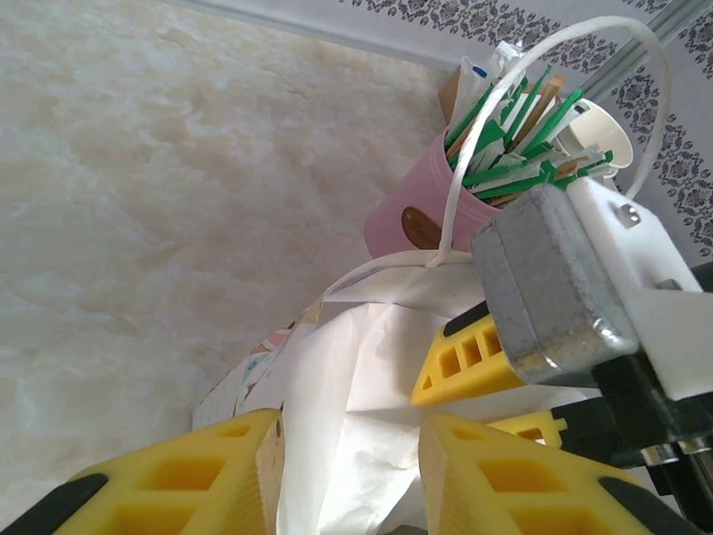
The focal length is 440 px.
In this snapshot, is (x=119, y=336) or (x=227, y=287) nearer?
(x=119, y=336)

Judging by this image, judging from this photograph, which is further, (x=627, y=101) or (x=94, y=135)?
(x=627, y=101)

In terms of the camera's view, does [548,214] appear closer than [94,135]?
Yes

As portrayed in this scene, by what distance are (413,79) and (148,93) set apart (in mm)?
391

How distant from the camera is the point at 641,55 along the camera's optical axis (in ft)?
2.628

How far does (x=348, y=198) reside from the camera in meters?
0.517

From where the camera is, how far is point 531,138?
15.82 inches

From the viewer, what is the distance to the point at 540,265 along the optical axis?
10.4 centimetres

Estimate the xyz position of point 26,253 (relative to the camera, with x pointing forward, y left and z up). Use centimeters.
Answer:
(35.4, 26.4, 1.4)

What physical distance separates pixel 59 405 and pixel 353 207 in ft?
1.118

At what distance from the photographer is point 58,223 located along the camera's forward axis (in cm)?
37.4

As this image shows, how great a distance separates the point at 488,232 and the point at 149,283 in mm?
338

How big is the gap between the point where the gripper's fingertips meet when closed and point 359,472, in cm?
9.5

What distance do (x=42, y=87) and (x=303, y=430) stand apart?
0.453 metres

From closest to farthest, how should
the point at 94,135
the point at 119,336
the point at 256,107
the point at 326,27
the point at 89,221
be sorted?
the point at 119,336 < the point at 89,221 < the point at 94,135 < the point at 256,107 < the point at 326,27

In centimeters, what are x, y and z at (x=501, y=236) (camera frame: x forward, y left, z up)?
(11.9, -4.1, 0.9)

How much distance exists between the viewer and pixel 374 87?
62.7cm

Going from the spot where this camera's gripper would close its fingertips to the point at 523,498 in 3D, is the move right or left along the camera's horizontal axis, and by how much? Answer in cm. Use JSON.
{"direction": "right", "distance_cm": 2.3}

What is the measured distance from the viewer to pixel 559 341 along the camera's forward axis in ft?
0.308

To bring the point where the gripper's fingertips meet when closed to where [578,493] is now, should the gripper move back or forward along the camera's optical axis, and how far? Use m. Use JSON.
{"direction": "back", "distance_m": 0.034}

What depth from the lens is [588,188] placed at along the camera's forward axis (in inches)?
4.30

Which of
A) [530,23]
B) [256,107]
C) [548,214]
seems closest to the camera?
[548,214]

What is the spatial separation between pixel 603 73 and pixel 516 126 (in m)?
0.621

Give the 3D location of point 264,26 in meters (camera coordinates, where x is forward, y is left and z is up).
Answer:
(0.595, 0.116, 0.335)

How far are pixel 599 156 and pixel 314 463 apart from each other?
321 millimetres

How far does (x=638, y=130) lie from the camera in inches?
32.25

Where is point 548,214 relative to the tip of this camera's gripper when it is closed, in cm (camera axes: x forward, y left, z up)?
(1.4, -4.8, 4.8)
